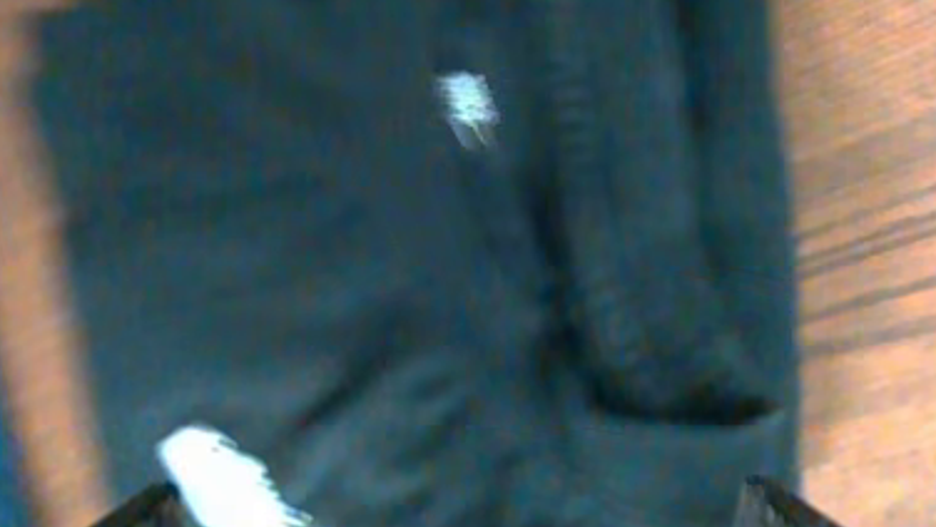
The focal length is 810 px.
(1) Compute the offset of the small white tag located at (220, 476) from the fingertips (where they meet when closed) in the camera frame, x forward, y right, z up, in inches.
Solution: 4.2, -2.4, -1.0
